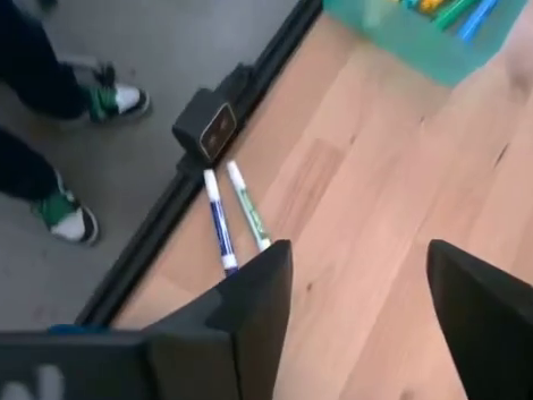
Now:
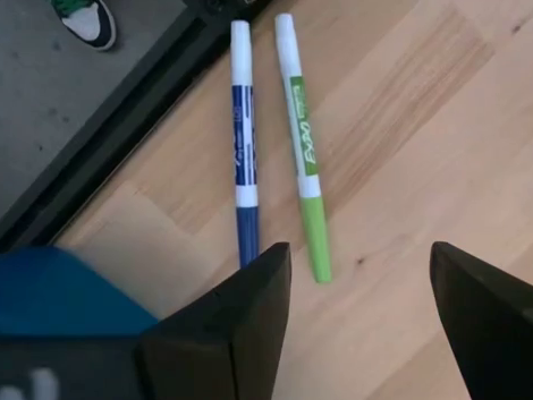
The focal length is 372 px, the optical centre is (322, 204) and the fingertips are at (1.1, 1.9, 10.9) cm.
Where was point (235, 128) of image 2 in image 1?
[215, 225]
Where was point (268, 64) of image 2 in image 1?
[226, 187]
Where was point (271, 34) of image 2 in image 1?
[225, 172]
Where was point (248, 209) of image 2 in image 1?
[232, 268]
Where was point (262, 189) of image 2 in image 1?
[238, 254]
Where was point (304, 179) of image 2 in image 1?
[261, 242]
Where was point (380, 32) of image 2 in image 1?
[283, 158]
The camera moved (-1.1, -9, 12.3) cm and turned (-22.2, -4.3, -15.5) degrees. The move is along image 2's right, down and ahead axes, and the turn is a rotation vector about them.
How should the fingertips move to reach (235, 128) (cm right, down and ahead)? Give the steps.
Match in image 1: (215, 225)
Lens distortion: small
With the camera's turn undone = (215, 225) rotated by (22.2, 4.3, 15.5) degrees = (257, 51)
Shift in y = 51 − 128 = -77 px
Pixels from centre = 51 − 204 = -153 px
Depth = (focal length × move down − pixels from centre × move ahead) ÷ shift = (372 × (-9) − (-153) × 12.3) ÷ (-77) = (-3348 − (-1881.9)) ÷ (-77) = -1466.1 ÷ (-77) = 19.0 cm
Right of the camera = (x − centre x) × depth ÷ focal length = (235 − 322) × 19.0 ÷ 372 = -4.4 cm
Down from the camera = (y − centre y) × depth ÷ focal length = (128 − 204) × 19.0 ÷ 372 = -3.9 cm
Offset = (right, down, depth) − fingertips = (-4.4, -3.9, 19.0) − (1.1, 1.9, 10.9) = (-5.5, -5.8, 8.1) cm
Is that point where the fingertips would close? no
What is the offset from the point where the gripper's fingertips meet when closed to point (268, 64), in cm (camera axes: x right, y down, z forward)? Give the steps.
Match in image 1: (226, 187)
Lens distortion: small
With the camera's turn undone = (226, 187) rotated by (22.2, 4.3, 15.5) degrees = (276, 10)
Shift in y = 10 − 64 = -54 px
Pixels from centre = 10 − 204 = -194 px
Depth = (focal length × move down − pixels from centre × move ahead) ÷ shift = (372 × (-9) − (-194) × 12.3) ÷ (-54) = (-3348 − (-2386.2)) ÷ (-54) = -961.8 ÷ (-54) = 17.8 cm
Right of the camera = (x − centre x) × depth ÷ focal length = (268 − 322) × 17.8 ÷ 372 = -2.6 cm
Down from the camera = (y − centre y) × depth ÷ focal length = (64 − 204) × 17.8 ÷ 372 = -6.7 cm
Offset = (right, down, depth) − fingertips = (-2.6, -6.7, 17.8) − (1.1, 1.9, 10.9) = (-3.7, -8.6, 6.9) cm
Is that point where the fingertips would close? no
